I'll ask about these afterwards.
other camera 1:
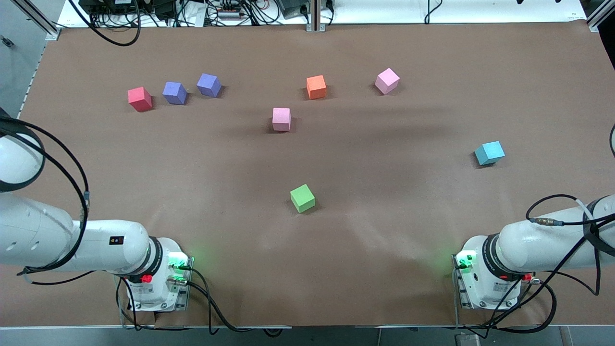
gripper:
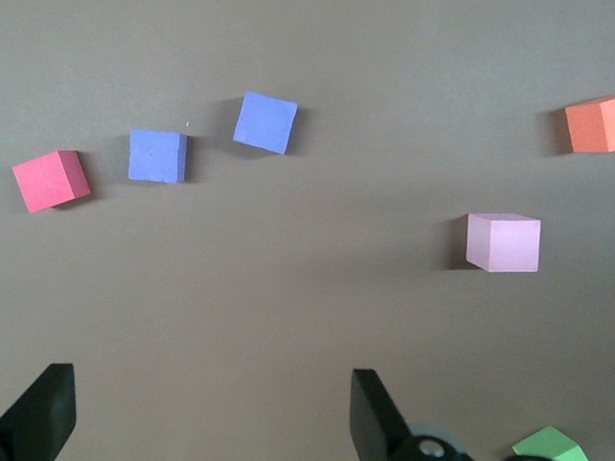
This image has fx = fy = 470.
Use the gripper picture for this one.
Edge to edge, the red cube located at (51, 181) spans 7.8 cm.
